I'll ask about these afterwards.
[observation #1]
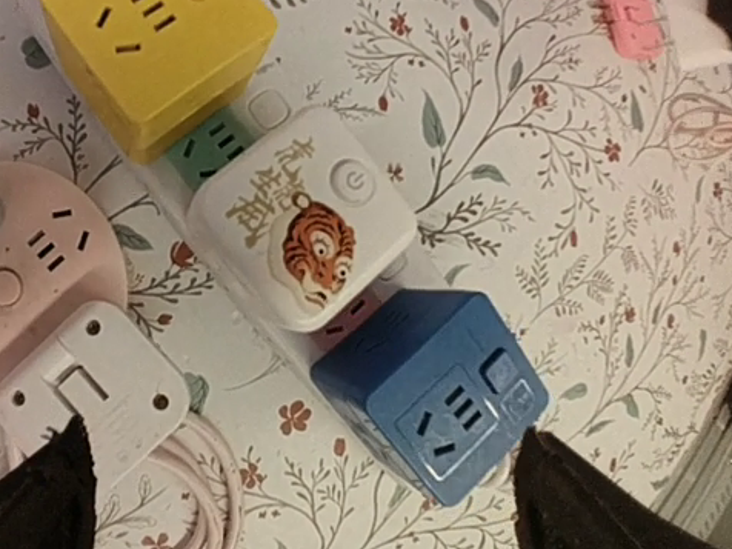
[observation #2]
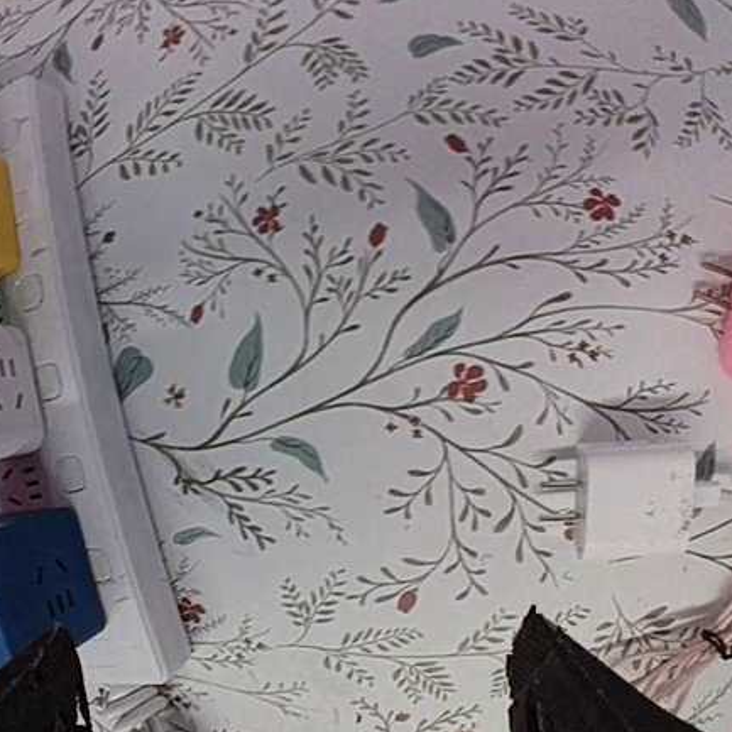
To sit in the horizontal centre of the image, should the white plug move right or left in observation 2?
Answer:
left
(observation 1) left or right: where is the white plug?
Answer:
left
